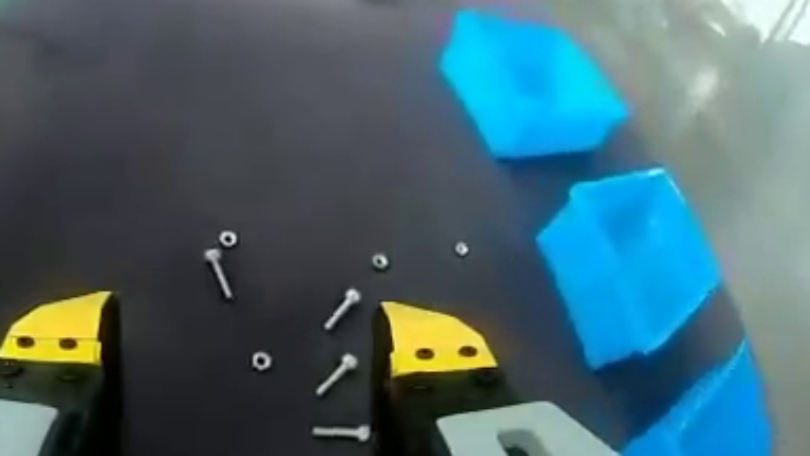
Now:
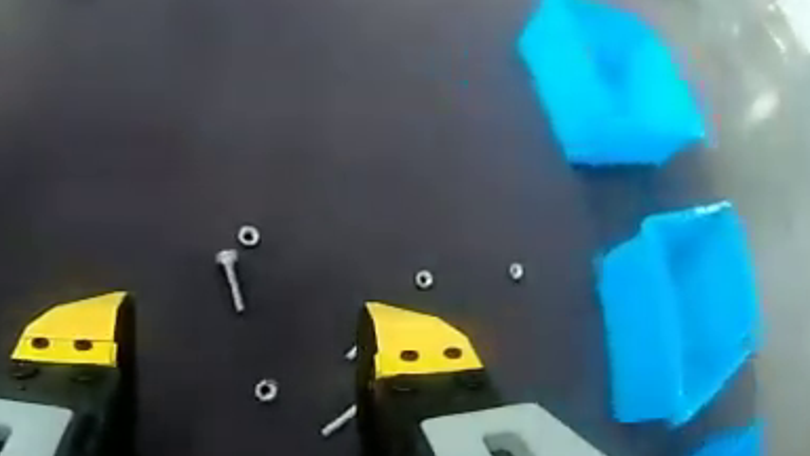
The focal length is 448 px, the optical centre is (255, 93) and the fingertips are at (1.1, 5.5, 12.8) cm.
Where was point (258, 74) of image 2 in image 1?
[217, 111]
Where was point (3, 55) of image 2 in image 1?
out of view
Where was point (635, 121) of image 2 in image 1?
[559, 115]
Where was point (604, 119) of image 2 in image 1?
[528, 117]
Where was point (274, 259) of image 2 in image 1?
[252, 255]
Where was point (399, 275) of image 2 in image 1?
[358, 259]
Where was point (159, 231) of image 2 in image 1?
[149, 239]
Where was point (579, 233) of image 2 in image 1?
[513, 214]
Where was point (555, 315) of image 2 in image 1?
[506, 283]
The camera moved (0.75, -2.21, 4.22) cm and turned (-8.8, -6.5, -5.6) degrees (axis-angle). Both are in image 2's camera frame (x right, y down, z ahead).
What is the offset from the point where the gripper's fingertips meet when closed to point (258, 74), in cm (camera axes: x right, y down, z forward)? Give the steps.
In image 1: (217, 111)
Lens distortion: small
Without the rotation = (217, 111) rotated by (8.8, 6.5, 5.6) degrees = (270, 41)
Parallax in y = 41 - 74 = -33 px
Pixels from centre = 41 - 93 = -52 px
Depth = (focal length · move down - pixels from centre · move ahead) / parallax = (448 · (-2.21) - (-52) · 4.22) / (-33) = (-990.08 - (-219.44)) / (-33) = -770.64 / (-33) = 23.4 cm
Right of the camera = (x - centre x) · depth / focal length = (258 - 255) · 23.4 / 448 = 0.2 cm
Down from the camera = (y - centre y) · depth / focal length = (74 - 93) · 23.4 / 448 = -1.0 cm
From the fingertips = (right, down, depth) - fingertips = (0.2, -1.0, 23.4) - (1.1, 5.5, 12.8) = (-0.9, -6.5, 10.6) cm
Between the fingers? no
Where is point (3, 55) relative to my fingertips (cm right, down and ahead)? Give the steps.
In image 1: out of view, so can't triangulate
Depth by eye ≈ 20.4 cm
Right of the camera ≈ -13.0 cm
Down from the camera ≈ -2.0 cm
From the fingertips = (right, down, depth) - fingertips = (-13.0, -2.0, 20.4) - (1.1, 5.5, 12.8) = (-14.1, -7.5, 7.6) cm
Between the fingers? no
